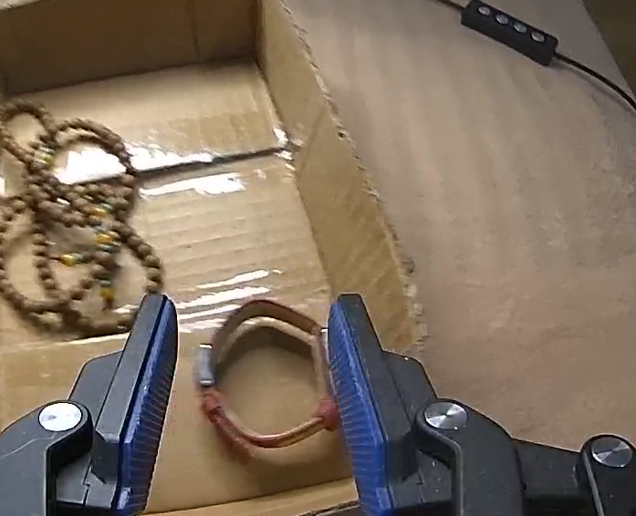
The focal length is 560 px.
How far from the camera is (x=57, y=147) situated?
0.262 m

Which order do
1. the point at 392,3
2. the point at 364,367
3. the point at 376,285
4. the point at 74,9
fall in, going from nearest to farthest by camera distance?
the point at 364,367
the point at 376,285
the point at 74,9
the point at 392,3

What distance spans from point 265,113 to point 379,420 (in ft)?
0.752

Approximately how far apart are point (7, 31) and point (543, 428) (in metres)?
0.327

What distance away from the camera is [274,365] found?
8.87 inches

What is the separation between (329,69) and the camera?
0.317 m

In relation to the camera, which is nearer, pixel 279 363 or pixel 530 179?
pixel 279 363

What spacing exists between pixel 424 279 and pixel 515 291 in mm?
45

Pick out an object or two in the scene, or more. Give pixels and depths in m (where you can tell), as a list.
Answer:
- wooden bead strand (64,225)
- strap watch (265,390): 0.220 m
- cardboard box (338,143): 0.221 m

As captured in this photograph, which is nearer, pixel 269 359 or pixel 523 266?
pixel 269 359

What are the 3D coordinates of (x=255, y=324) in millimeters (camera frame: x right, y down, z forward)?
(-25, 27, 228)

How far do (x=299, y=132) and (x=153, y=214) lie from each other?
7.9 centimetres

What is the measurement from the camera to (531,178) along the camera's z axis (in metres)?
0.289

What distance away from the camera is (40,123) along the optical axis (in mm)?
270

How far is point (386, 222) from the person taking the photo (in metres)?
0.198

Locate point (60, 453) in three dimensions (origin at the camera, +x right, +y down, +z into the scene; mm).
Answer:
(-35, 29, 71)

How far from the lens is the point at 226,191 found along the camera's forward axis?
0.265m

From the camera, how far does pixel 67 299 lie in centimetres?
22.0
